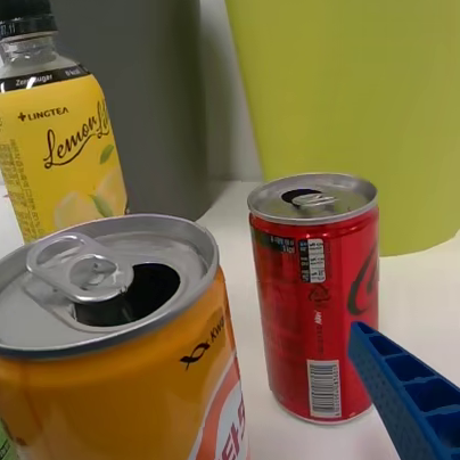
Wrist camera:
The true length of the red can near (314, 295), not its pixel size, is 4.4 inches.
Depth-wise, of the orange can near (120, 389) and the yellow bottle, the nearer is the orange can.
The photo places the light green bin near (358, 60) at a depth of 10.7 inches.
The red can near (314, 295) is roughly 2.0 inches across.
